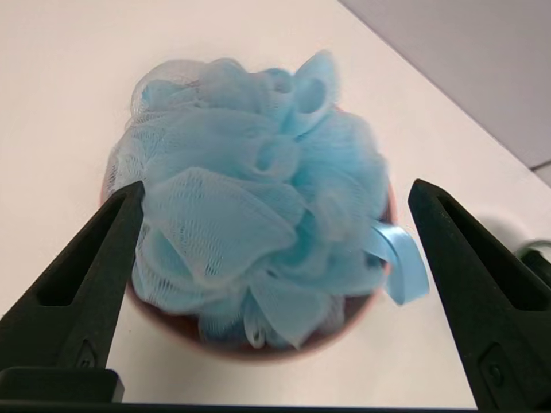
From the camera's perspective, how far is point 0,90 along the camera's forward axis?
9.75 inches

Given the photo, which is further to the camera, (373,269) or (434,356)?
(434,356)

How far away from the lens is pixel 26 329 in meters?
0.064

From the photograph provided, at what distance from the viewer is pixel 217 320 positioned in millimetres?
167

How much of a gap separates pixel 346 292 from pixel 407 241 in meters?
0.055

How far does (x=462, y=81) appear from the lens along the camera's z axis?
1.047ft

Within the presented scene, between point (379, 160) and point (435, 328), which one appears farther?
point (435, 328)

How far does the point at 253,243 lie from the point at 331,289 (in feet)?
0.159

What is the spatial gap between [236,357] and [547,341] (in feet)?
0.423

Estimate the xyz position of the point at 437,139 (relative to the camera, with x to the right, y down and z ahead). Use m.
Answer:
(0.136, -0.057, 0.326)

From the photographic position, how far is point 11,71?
0.832 ft

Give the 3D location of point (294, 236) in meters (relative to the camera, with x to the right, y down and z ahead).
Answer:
(0.007, 0.012, 0.148)

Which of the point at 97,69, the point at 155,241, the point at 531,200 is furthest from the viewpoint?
the point at 531,200

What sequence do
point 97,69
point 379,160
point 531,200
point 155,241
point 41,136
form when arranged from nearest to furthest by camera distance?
point 155,241, point 379,160, point 41,136, point 97,69, point 531,200

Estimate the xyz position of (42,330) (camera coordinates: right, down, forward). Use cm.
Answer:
(-4.3, 2.3, 6.4)

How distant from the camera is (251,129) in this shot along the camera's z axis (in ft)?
0.497

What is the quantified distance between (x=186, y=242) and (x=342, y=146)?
0.258 feet

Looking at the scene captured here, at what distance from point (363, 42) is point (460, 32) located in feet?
0.259

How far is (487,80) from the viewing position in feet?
0.998

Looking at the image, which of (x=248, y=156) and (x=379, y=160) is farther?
(x=379, y=160)

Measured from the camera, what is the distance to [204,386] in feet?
0.746

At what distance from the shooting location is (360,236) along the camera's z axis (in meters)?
0.170

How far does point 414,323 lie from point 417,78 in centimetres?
20.9
